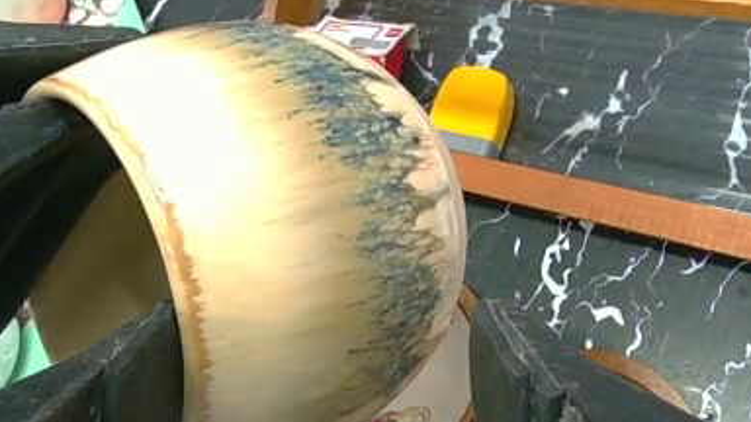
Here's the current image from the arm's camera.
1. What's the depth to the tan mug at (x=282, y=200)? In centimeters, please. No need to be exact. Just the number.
14
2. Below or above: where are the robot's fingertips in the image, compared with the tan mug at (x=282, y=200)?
below
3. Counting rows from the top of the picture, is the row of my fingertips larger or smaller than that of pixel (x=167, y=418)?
smaller
